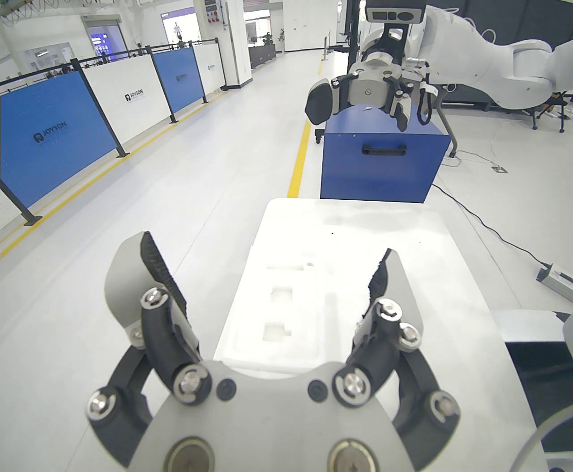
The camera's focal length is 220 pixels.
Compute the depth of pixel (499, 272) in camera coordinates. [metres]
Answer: 1.20 m.
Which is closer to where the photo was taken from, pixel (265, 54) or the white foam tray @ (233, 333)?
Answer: It's the white foam tray @ (233, 333).
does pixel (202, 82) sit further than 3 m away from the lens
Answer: Yep.
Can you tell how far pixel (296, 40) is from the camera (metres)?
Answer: Looks like 6.01 m.
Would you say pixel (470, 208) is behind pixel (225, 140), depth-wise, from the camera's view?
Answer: Nope.
